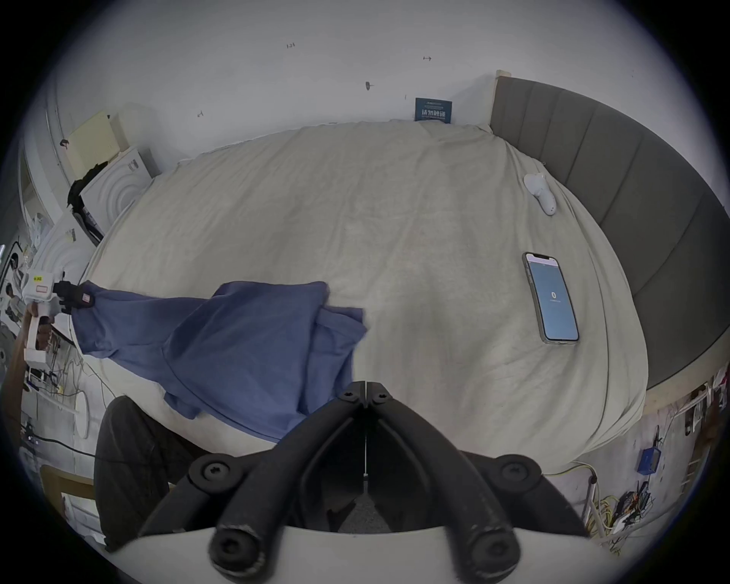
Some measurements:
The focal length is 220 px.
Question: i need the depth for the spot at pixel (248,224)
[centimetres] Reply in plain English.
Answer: From the viewpoint of this photo, the spot at pixel (248,224) is 35.7 cm away.

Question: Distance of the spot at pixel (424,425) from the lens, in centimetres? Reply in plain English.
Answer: From where the picture was taken, the spot at pixel (424,425) is about 6.7 cm away.

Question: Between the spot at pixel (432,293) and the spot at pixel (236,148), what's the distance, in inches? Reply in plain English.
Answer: The estimated distance from the spot at pixel (236,148) to the spot at pixel (432,293) is 42.8 in.

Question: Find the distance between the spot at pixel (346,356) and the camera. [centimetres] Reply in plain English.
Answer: The spot at pixel (346,356) has a depth from the camera of 21.7 cm.

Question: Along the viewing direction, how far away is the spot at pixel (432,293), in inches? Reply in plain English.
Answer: The spot at pixel (432,293) sits 10.0 in from the camera.

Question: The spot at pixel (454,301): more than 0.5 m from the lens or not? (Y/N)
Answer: N

